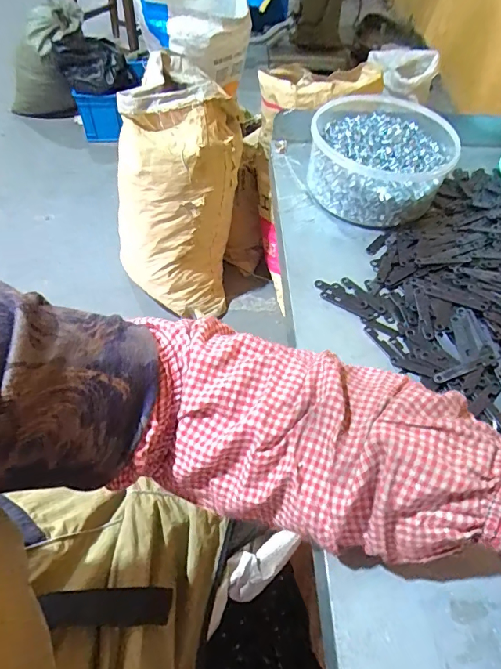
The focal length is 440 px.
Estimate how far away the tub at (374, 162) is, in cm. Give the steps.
Edges: (309, 157), (460, 157)
True size ≈ 16.5 cm
Size in the image = 460 - 309 = 151 px
Depth = focal length × true size / size in the image = 440 × 16.5 / 151 = 48.1 cm
